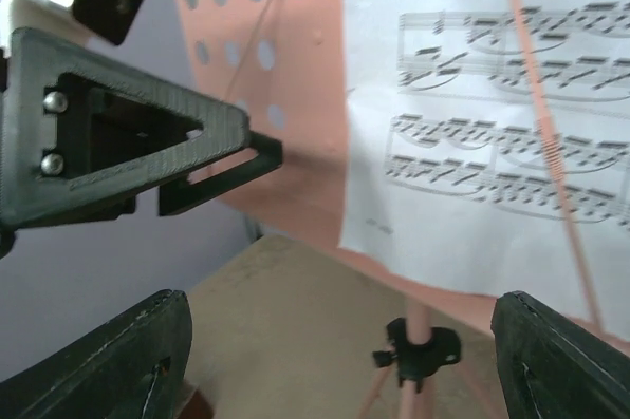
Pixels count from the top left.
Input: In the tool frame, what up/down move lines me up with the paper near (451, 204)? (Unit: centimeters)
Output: Down: 2.1 centimeters.
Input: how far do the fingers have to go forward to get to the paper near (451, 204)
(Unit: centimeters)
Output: Roughly 8.5 centimeters.
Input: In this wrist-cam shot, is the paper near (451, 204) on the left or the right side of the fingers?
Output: Right.
